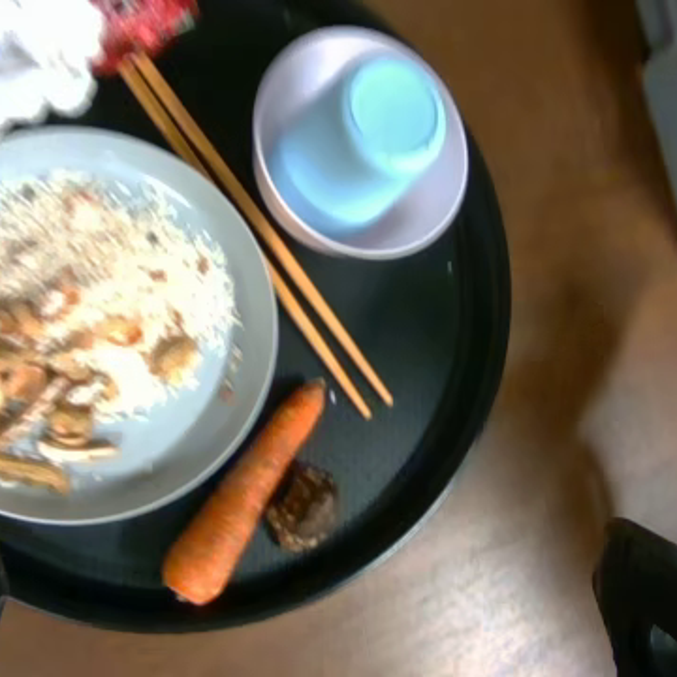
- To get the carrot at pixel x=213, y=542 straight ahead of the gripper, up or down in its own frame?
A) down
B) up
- A) down
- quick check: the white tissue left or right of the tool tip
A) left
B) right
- A) left
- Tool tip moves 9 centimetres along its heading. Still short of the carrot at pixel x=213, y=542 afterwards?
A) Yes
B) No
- A) Yes
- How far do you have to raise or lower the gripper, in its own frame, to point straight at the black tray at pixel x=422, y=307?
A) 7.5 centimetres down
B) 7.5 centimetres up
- A) 7.5 centimetres down
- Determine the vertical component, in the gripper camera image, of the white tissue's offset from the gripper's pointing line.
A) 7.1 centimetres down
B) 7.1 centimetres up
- B) 7.1 centimetres up
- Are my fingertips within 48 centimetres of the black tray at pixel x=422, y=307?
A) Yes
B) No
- A) Yes
